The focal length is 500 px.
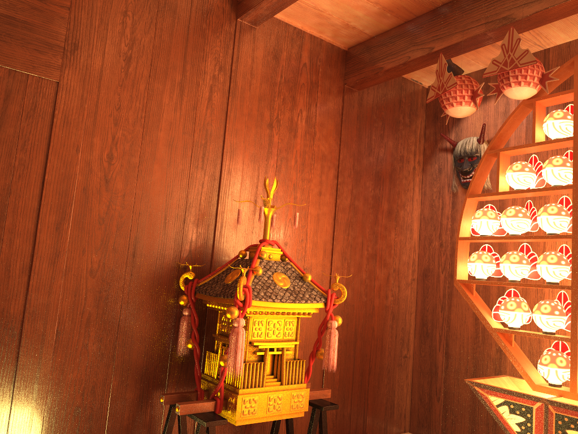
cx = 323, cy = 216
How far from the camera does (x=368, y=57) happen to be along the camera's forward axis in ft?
10.1

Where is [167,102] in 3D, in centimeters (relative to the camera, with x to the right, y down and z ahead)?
(-77, -57, 247)

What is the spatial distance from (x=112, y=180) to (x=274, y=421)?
4.74ft

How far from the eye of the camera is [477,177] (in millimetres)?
2601

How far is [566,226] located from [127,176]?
2023 mm

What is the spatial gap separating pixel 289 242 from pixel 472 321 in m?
1.30

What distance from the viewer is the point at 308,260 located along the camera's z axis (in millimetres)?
2973

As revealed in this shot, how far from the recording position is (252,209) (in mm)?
2744

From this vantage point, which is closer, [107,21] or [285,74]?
[107,21]

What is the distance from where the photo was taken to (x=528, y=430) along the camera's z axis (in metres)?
2.07

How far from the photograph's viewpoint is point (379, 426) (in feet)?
10.8

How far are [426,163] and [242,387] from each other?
221 centimetres

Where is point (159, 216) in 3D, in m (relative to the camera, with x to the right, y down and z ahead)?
(-0.80, 0.00, 2.41)

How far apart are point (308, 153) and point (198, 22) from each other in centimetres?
94

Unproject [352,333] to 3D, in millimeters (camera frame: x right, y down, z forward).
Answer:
(181, 740, 3168)

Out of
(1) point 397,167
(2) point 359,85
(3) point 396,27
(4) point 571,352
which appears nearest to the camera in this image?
(4) point 571,352

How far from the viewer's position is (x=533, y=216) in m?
2.42

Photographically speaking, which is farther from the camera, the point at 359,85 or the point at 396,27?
the point at 359,85

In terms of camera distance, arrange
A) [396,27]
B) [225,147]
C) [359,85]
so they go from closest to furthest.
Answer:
[225,147]
[396,27]
[359,85]

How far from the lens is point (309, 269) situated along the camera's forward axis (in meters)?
2.98

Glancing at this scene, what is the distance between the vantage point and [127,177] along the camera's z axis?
2.33 m

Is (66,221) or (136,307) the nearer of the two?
(66,221)

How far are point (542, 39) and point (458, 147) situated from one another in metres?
0.81
